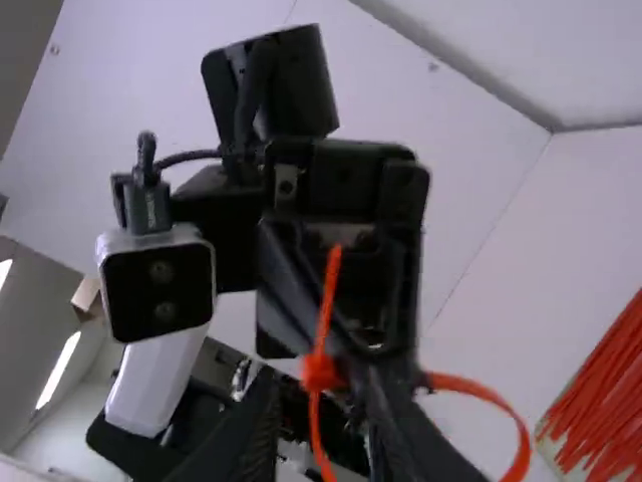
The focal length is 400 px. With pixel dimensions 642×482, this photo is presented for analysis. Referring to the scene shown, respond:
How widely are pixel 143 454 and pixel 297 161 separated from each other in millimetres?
324

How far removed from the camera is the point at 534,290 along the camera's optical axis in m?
0.667

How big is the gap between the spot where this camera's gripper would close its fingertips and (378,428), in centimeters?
2.0

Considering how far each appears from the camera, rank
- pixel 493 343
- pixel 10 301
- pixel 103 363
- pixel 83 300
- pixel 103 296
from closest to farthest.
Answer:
1. pixel 103 296
2. pixel 493 343
3. pixel 83 300
4. pixel 10 301
5. pixel 103 363

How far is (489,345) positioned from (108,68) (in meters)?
0.895

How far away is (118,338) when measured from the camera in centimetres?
15.5

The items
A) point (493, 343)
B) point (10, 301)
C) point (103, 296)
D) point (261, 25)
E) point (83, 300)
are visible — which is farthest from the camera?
point (10, 301)

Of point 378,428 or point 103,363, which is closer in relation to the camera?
point 378,428

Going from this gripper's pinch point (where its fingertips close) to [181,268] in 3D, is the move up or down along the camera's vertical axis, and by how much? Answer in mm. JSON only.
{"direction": "up", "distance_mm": 26}

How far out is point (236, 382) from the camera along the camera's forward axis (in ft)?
6.272

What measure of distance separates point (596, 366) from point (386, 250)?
0.494m

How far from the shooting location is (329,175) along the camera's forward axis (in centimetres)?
16.1

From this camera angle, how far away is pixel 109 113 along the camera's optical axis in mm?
787

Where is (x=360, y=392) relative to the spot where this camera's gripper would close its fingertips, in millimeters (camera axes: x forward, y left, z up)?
(6, -9, -3)

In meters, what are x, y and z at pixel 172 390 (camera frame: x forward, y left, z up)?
(0.331, 0.127, -0.122)

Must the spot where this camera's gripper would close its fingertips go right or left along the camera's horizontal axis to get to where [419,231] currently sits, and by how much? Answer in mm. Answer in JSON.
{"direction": "right", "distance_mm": 39}

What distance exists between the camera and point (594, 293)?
1.821 feet

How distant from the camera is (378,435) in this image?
3.08 inches

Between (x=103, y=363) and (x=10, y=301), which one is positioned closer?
(x=10, y=301)

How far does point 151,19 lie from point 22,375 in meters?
4.115

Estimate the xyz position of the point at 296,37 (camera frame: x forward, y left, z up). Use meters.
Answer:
(0.202, 0.013, 0.107)

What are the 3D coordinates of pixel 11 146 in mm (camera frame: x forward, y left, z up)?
(795, 635, 203)

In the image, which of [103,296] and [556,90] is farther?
[556,90]

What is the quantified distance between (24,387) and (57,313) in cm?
78.9

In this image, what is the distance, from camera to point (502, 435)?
22.72 inches

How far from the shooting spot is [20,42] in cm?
75.4

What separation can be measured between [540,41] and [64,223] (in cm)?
96.4
